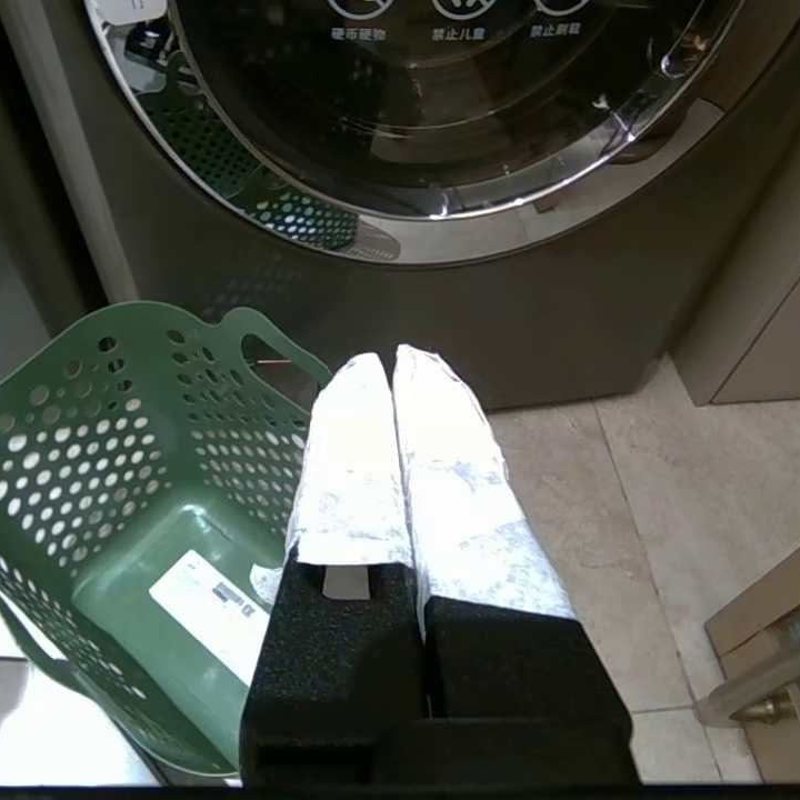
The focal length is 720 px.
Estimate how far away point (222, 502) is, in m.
0.83
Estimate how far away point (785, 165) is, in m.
0.69
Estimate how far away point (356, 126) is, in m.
0.57
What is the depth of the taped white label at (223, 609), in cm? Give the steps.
True size ≈ 6.8 cm
Edge pixels: (196, 639), (240, 591)
Size in pixels = √((240 - 196)² + (639 - 591)²) = 65 px
Distance from the camera = focal length × true size / size in pixels = 720 × 6.8 / 65 = 75.3 cm
